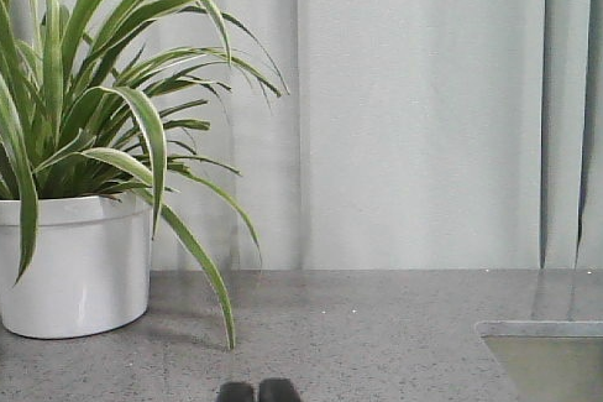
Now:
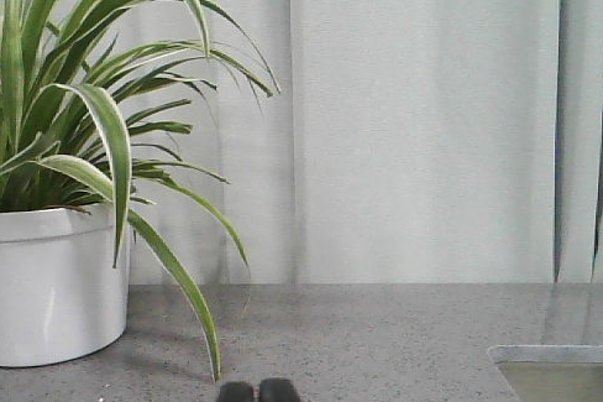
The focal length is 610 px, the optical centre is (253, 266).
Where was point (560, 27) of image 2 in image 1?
[545, 34]
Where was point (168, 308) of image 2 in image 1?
[185, 290]
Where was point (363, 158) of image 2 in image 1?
[365, 154]
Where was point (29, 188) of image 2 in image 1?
[66, 178]
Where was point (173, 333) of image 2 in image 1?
[191, 311]
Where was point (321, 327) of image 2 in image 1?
[325, 306]
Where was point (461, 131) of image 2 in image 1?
[454, 129]
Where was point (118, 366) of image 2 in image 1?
[143, 338]
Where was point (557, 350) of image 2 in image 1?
[538, 326]
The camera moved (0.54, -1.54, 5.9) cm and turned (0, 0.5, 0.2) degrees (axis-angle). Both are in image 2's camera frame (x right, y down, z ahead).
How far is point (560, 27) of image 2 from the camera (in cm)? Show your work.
In image 1: (545, 34)
Lens distortion: small
Corrected for the turn = (545, 34) rotated by (0, -0.5, -0.2) degrees = (538, 34)
Disparity in x = 538 − 560 = -22 px
Pixels from centre = 538 − 253 = 285 px
Depth = (focal length × move right − pixels from centre × move ahead) ÷ disparity = (610 × 0.54 − 285 × 5.9) ÷ (-22) = (329.4 − 1681.5) ÷ (-22) = -1352.1 ÷ (-22) = 61.5 cm
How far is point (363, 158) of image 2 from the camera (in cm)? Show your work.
In image 1: (365, 154)
Lens distortion: small
Corrected for the turn = (365, 154) rotated by (0, -0.5, -0.2) degrees = (359, 154)
Disparity in x = 359 − 363 = -4 px, too small to triangulate
Depth ≈ 66.0 cm
